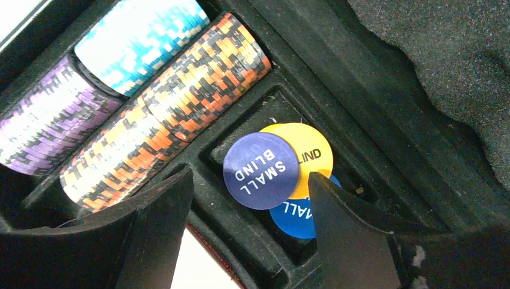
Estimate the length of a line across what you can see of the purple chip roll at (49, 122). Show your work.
Actual size ≈ 6.6 cm
Opposite edges: (4, 165), (89, 84)
Size in the image = sqrt((89 - 4)^2 + (165 - 84)^2) = 117 px
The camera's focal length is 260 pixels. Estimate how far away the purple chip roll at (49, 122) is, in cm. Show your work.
Distance from the camera = focal length * actual size / size in the image = 260 * 6.6 / 117 = 14.7 cm
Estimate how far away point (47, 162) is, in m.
0.15
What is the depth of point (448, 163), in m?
0.12
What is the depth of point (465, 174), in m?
0.12
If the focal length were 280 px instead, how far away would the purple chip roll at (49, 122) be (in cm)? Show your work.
Distance from the camera = focal length * actual size / size in the image = 280 * 6.6 / 117 = 15.8 cm
